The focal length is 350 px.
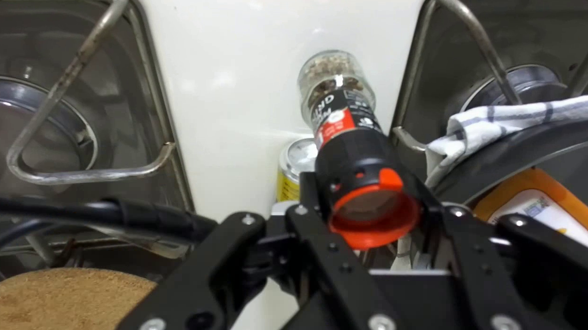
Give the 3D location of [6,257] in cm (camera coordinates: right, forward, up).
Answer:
(-26.5, 32.1, -8.6)

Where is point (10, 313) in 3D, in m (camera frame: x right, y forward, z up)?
(-0.248, 0.305, -0.130)

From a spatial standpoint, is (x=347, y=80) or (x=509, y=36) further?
(x=509, y=36)

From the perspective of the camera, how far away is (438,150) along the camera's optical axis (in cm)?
24.2

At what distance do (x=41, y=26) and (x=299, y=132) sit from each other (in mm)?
179

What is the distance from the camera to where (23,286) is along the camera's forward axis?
284 mm

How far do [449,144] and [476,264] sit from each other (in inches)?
6.43

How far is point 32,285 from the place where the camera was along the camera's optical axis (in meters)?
0.284

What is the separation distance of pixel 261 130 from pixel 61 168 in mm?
154

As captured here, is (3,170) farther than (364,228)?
Yes

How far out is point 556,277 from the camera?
0.107 meters

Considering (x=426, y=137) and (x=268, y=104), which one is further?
(x=426, y=137)

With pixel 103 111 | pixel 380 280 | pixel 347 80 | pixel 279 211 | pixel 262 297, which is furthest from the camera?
pixel 262 297

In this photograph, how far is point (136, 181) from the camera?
298 millimetres

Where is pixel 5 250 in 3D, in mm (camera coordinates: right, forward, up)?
(-260, 315, -77)

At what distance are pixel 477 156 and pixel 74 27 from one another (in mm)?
273

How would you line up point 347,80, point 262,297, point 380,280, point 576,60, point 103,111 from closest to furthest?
1. point 380,280
2. point 347,80
3. point 103,111
4. point 576,60
5. point 262,297

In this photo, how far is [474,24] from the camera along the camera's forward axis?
0.697 ft

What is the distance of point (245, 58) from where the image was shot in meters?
0.231

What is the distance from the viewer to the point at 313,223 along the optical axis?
121mm

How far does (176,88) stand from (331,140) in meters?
0.130

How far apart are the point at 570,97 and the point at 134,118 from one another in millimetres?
319

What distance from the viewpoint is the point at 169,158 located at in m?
0.252
